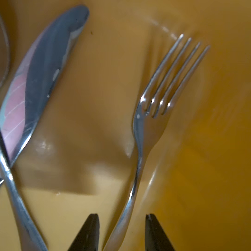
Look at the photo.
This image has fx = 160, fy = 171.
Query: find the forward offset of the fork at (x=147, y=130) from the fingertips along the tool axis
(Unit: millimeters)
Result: 25mm.
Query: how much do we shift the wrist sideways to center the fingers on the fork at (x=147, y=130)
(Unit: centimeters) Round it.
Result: 2cm to the right.
